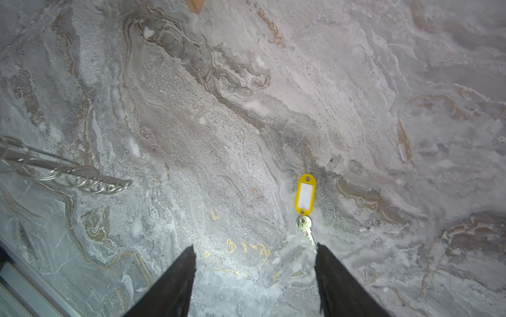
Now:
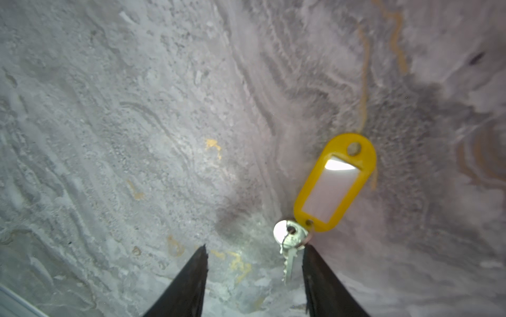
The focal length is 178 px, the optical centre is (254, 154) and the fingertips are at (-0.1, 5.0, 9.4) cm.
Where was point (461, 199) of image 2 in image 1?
[343, 203]
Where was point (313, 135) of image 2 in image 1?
[291, 184]
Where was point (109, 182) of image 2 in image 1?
[201, 212]
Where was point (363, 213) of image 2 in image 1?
[314, 213]
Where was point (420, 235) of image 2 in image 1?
[336, 220]
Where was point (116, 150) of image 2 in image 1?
[209, 195]
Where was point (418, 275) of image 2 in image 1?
[340, 240]
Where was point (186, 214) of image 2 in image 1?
[239, 224]
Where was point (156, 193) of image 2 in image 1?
[225, 215]
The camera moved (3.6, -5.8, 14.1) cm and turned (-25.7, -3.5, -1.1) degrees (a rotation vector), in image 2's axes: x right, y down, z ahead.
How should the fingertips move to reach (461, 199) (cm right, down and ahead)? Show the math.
Same point in image 1: (343, 203)
Lens distortion: small
Corrected for the turn = (343, 203) rotated by (25.7, 3.5, 1.1) degrees = (355, 124)
Shift in x = 355 − 461 = -106 px
Pixels from centre = 355 − 254 = 101 px
Depth = (focal length × move right − pixels from centre × move ahead) / shift = (178 × 3.6 − 101 × 14.1) / (-106) = (640.8 − 1424.1) / (-106) = -783.3 / (-106) = 7.4 cm
Right of the camera ≈ 8.7 cm
Down from the camera ≈ 1.7 cm
From the fingertips = (right, down, depth) − fingertips = (8.7, 1.7, 7.4) − (-0.1, 5.0, 9.4) = (8.8, -3.3, -2.0) cm
Between the fingers? no
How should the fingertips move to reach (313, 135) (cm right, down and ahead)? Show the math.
Same point in image 1: (291, 184)
Lens distortion: small, but non-square pixels can throw off triangulation
Estimated depth ≈ 8.0 cm
Right of the camera = (x − centre x) × depth / focal length = (313 − 254) × 8.0 / 178 = 2.7 cm
Down from the camera = (y − centre y) × depth / focal length = (135 − 154) × 8.0 / 178 = -0.9 cm
From the fingertips = (right, down, depth) − fingertips = (2.7, -0.9, 8.0) − (-0.1, 5.0, 9.4) = (2.8, -5.9, -1.4) cm
Between the fingers? no
